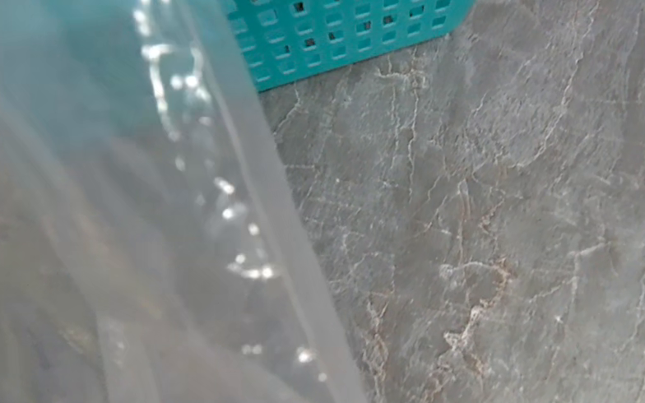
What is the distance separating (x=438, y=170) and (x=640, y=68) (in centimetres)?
10.0

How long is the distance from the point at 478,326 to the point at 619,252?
6.3cm

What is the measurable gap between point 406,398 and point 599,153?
0.123 meters

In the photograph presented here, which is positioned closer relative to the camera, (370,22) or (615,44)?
(370,22)

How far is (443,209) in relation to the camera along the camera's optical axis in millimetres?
222

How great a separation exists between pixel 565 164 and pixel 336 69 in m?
0.106

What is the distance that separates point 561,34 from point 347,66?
9.6 centimetres

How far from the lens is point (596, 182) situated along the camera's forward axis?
215 mm

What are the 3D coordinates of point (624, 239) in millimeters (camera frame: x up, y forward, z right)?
(-14, 205, 121)

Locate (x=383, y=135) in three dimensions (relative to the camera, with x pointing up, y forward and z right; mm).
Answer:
(26, 237, 28)

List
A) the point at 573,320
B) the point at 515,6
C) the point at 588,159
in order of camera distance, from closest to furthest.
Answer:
1. the point at 573,320
2. the point at 588,159
3. the point at 515,6

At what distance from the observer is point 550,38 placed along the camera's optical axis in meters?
0.242

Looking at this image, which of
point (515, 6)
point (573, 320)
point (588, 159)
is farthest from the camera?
point (515, 6)

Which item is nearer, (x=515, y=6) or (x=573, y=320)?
(x=573, y=320)

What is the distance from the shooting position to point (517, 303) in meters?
0.204

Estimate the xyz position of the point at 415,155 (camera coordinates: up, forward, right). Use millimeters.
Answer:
(18, 232, 41)

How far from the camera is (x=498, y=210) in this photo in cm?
21.8

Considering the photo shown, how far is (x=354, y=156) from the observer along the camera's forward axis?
236mm

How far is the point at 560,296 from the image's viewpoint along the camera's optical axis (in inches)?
7.95

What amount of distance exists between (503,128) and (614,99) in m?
0.051

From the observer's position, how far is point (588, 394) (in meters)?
0.188

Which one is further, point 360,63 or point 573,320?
point 360,63

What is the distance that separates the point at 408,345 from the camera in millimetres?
205
